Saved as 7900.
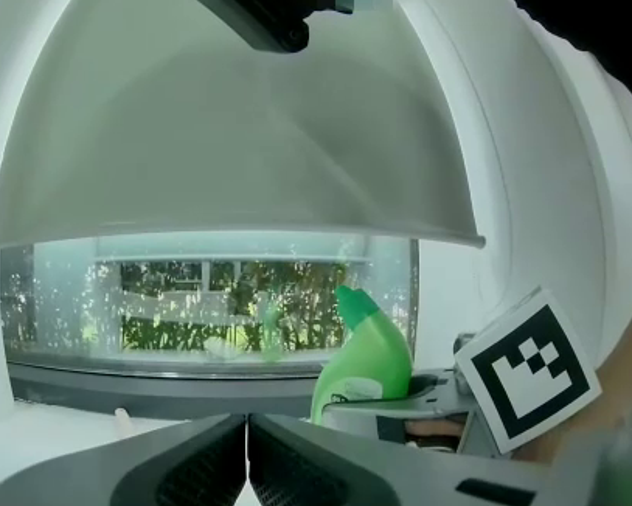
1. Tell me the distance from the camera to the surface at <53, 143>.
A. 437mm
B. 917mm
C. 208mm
C
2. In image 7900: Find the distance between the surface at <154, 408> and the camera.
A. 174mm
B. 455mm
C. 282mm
C
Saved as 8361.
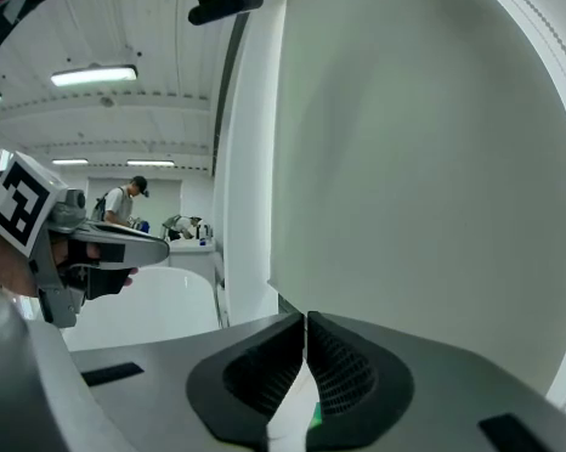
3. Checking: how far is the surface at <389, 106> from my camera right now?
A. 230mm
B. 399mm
A
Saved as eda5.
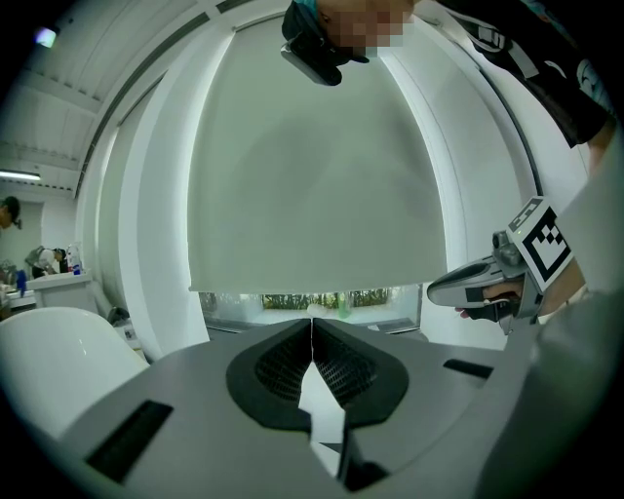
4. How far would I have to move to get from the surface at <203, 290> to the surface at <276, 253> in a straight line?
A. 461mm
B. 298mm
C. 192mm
B
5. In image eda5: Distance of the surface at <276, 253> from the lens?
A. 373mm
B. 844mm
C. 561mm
A
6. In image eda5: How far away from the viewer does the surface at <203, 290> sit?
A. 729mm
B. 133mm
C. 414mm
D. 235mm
C
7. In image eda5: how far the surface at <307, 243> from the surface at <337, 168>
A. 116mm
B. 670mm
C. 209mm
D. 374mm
C
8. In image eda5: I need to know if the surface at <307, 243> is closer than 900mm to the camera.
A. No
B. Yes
B
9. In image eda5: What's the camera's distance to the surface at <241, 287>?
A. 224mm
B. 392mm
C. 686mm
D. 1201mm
B
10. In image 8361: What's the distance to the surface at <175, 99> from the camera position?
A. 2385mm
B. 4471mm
A
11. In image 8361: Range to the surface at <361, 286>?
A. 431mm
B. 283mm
B
